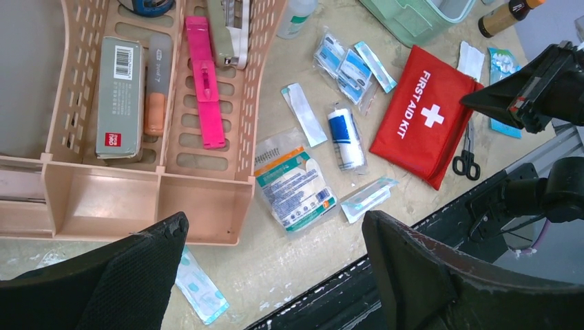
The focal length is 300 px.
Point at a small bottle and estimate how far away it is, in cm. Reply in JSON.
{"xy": [295, 24], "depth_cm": 37.8}
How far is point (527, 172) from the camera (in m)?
0.559
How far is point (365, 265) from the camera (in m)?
0.410
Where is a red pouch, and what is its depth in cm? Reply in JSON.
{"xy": [426, 117], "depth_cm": 45.5}
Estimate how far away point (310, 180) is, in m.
0.388
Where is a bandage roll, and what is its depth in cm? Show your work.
Location: (343, 130)
Edge pixels: (337, 109), (353, 168)
Apparent span = √((353 - 337)² + (168 - 109)²) = 61 px
Real span ≈ 8.2 cm
Distance = focal length · real span / apparent span = 300 · 8.2 / 61 = 40.3 cm
